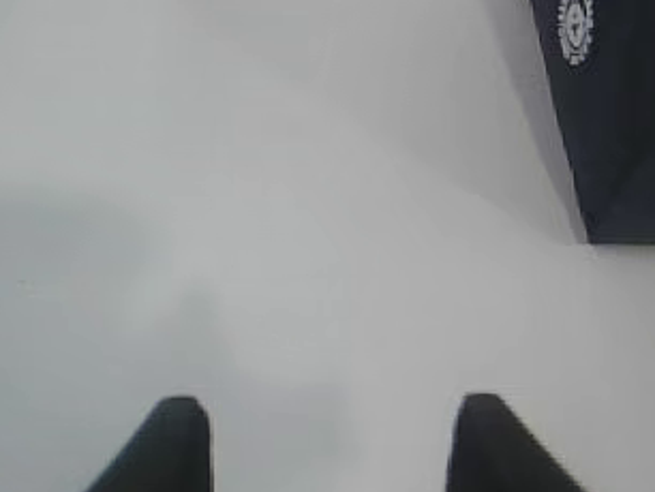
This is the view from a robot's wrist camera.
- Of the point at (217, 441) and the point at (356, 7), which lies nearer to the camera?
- The point at (217, 441)
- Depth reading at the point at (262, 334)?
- Approximately 40.8 cm
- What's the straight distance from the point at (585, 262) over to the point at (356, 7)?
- Approximately 17.4 cm
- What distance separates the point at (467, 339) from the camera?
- Approximately 40.7 cm
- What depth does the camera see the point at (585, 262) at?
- Approximately 42.5 cm
